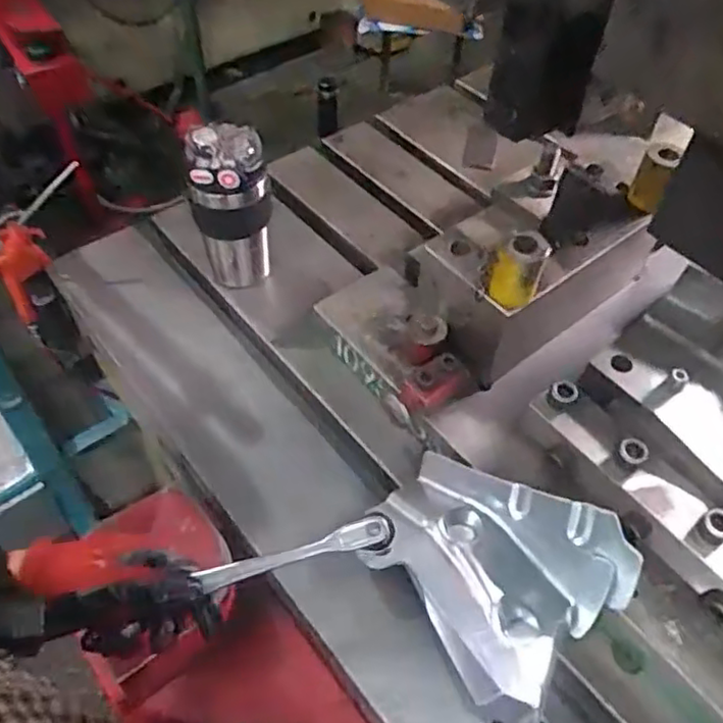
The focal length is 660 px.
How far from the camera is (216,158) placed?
0.594m

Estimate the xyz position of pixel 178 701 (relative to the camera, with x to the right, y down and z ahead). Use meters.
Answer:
(-0.150, 0.279, 0.561)

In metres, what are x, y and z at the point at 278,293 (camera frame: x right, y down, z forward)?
(-0.091, -0.075, 0.727)

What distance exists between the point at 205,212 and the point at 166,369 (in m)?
0.172

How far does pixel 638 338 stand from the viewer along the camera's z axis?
0.594 metres

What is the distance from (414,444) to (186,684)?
0.287 m

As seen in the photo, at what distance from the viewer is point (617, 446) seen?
55.4 cm

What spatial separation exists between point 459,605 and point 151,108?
1773 millimetres

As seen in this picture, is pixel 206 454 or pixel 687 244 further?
pixel 206 454

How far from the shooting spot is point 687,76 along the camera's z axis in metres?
0.342

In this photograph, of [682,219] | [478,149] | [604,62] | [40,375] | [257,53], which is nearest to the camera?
[604,62]

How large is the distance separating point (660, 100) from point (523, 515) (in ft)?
1.062

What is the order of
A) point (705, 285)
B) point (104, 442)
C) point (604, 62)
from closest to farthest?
point (604, 62), point (705, 285), point (104, 442)

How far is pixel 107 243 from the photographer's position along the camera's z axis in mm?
755

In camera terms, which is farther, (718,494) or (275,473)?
(275,473)

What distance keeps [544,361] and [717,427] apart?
0.157m

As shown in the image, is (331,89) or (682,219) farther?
(331,89)

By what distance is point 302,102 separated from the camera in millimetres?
2014

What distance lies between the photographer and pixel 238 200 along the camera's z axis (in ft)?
2.070

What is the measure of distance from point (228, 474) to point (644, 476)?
0.371 meters

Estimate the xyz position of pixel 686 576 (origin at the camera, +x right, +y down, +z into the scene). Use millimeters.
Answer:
(251, 166, 518)

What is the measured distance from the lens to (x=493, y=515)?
553 mm

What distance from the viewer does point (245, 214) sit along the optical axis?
2.129 ft
